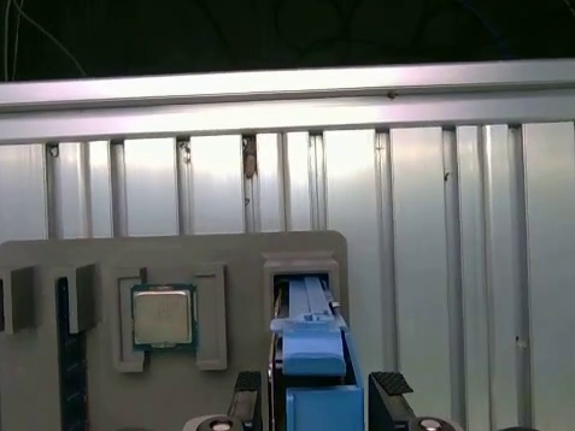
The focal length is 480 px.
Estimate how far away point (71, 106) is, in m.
0.287
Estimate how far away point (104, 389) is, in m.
0.279
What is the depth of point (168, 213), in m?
0.286
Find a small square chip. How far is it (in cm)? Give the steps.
Pixel: (163, 308)
Endpoints: (162, 286), (164, 348)
Size in the image = sqrt((164 - 162)^2 + (348 - 286)^2) = 62 px
Actual size: about 3.5 cm
Depth = focal length * actual size / size in the image = 480 * 3.5 / 62 = 27.1 cm
